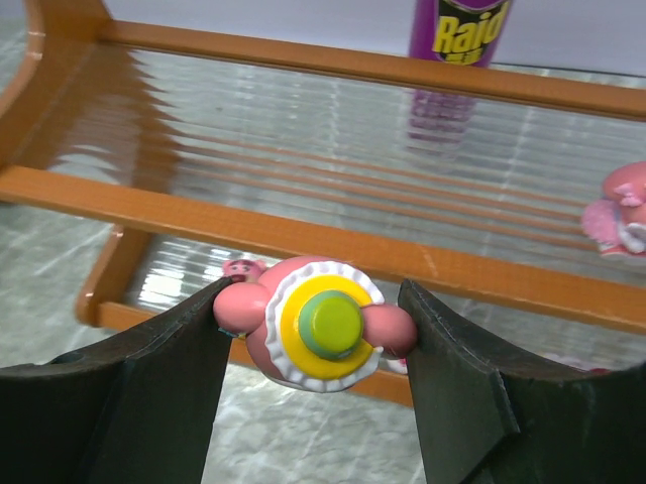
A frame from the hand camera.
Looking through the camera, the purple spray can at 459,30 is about 10.2 inches away.
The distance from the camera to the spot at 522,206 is 7.9 inches.
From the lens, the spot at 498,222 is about 7.7 inches away.
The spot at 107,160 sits 8.9 inches from the camera.
